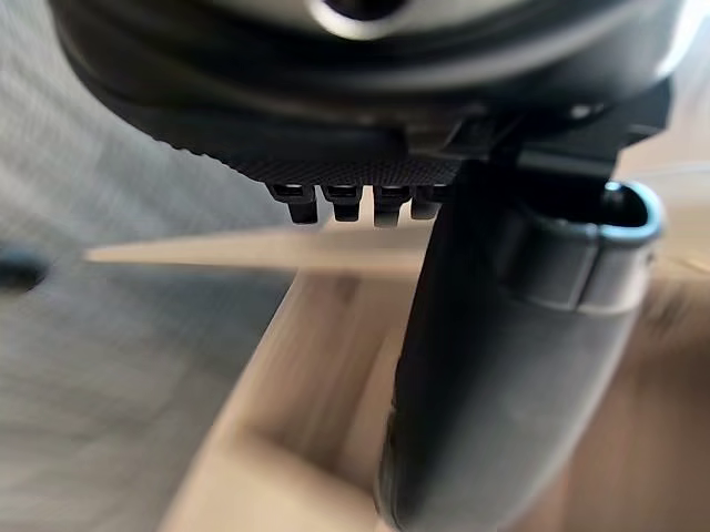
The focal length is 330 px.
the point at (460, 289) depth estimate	5 centimeters
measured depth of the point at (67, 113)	51 centimeters
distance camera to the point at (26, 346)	49 centimeters
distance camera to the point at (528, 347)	5 centimeters
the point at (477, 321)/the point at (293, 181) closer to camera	the point at (477, 321)
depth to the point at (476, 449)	6 centimeters
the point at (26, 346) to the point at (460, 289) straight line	70 centimeters
